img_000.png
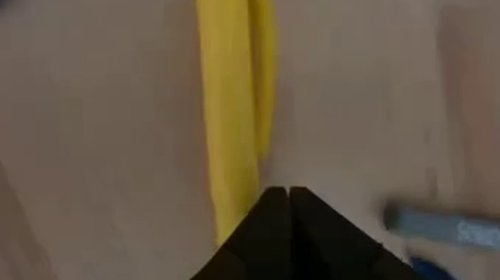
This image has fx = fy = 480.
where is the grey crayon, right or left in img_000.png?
right

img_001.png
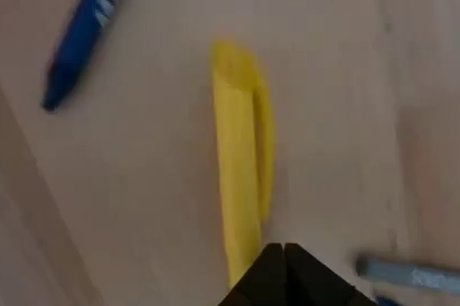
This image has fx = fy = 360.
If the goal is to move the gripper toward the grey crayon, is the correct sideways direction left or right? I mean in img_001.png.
right

